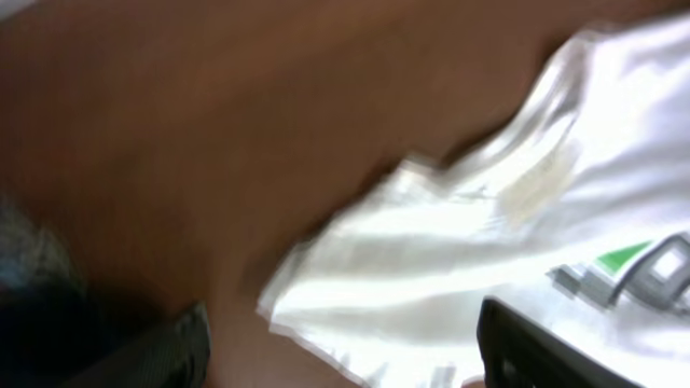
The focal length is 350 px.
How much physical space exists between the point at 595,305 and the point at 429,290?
0.442 ft

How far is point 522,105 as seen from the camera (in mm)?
277

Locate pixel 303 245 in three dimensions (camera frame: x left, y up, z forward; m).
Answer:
(0.035, -0.042, 0.290)

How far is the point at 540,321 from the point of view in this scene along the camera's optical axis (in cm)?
28.4

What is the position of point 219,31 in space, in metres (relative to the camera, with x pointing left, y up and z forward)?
(0.104, 0.133, 0.285)

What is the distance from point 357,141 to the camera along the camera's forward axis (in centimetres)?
28.4

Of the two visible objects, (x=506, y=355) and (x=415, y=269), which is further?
(x=415, y=269)

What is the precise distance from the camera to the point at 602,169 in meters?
0.277

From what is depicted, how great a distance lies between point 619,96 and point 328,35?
0.774 ft

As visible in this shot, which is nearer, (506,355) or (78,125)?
(506,355)

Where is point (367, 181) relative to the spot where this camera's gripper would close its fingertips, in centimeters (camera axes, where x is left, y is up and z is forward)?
(-1.8, 4.5, 19.0)

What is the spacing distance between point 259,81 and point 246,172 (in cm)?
7.6

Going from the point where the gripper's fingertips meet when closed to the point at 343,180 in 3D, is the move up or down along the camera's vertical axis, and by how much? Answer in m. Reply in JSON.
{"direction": "up", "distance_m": 0.045}

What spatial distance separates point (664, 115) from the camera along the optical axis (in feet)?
0.894

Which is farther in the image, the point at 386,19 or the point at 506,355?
the point at 386,19

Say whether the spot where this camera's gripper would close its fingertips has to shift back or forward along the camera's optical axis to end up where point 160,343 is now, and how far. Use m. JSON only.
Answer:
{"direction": "back", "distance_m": 0.024}

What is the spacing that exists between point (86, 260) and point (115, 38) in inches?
7.47

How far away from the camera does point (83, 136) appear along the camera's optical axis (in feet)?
0.963

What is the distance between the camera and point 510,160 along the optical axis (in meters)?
0.279

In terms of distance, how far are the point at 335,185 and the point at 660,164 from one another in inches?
10.17

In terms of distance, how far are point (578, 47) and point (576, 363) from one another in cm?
29.4

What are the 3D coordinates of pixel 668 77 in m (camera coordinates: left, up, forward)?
(-0.252, 0.092, 0.271)

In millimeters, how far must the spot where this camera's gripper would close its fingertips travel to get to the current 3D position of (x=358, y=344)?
216

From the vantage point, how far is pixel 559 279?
11.10 inches

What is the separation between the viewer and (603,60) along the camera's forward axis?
273mm
